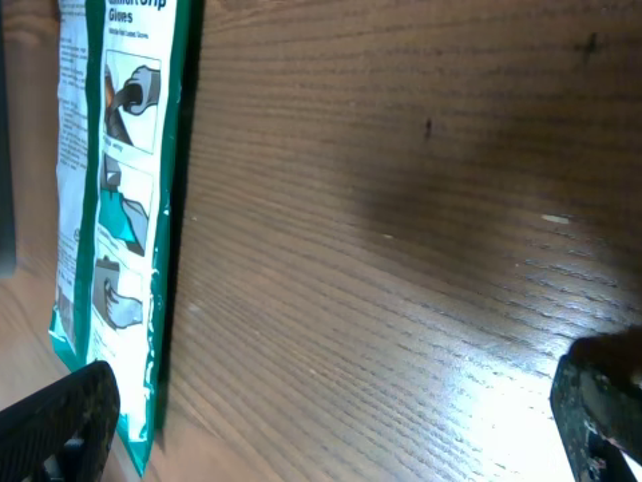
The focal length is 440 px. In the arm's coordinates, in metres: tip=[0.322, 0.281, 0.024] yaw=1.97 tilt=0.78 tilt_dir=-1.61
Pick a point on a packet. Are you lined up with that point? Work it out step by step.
Packet: pixel (123, 35)
Where the gripper would land, going straight down: (417, 350)
Gap right in the image ≈ -0.147 m
Gap up in the image ≈ 0.113 m
Image right, in the arm's axes = (cos(yaw), sin(yaw)) = (cos(1.97), sin(1.97)) = (-0.389, 0.921)
Image up, in the arm's axes = (-sin(yaw), cos(yaw)) = (-0.921, -0.389)
Move = gap right × image right + gap up × image up = -0.147 × (-0.389, 0.921) + 0.113 × (-0.921, -0.389) = (-0.047, -0.179) m
Target = tip + move = (0.322, 0.281) + (-0.047, -0.179) = (0.275, 0.102) m
Distance to move = √((-0.047)² + (-0.179)²) = 0.185 m
Lined up (within 0.02 m)? 0.185 ≥ 0.02, so no
